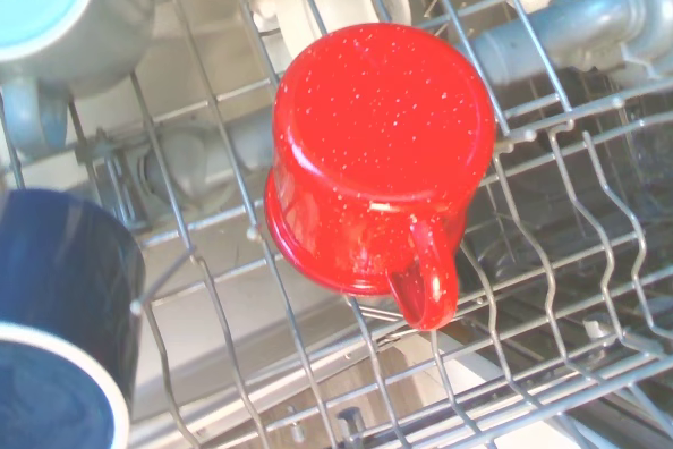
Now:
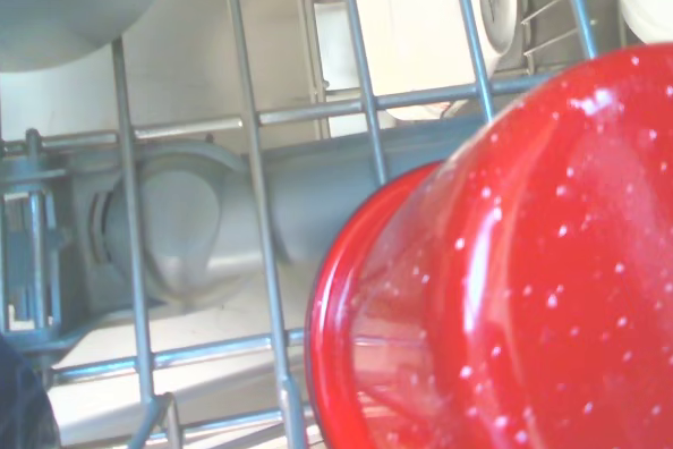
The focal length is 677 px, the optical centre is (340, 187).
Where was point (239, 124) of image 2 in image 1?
[206, 103]
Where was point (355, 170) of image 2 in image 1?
hidden
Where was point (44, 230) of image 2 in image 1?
[117, 176]
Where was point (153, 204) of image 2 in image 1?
[170, 154]
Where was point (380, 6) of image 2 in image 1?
[304, 27]
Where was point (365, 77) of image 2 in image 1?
[269, 65]
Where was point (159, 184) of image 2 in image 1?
[171, 143]
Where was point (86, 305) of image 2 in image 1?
[145, 217]
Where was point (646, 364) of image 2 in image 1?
[349, 128]
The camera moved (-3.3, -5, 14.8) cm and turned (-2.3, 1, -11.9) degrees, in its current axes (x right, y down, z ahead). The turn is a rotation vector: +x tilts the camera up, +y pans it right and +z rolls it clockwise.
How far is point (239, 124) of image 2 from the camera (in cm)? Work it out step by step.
Same point in image 1: (206, 103)
Lens distortion: small
Without the rotation = (206, 103) rotated by (2.3, -1, 11.9) degrees = (216, 48)
Parallax in y = 48 - 124 = -76 px
Pixels from centre = 48 - 187 = -139 px
Depth = (focal length · move down - pixels from centre · move ahead) / parallax = (677 · (-5) - (-139) · 14.8) / (-76) = (-3385 - (-2057.2)) / (-76) = -1327.8 / (-76) = 17.5 cm
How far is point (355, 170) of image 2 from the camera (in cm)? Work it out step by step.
Same point in image 1: hidden, so can't triangulate
Depth by eye ≈ 18.4 cm
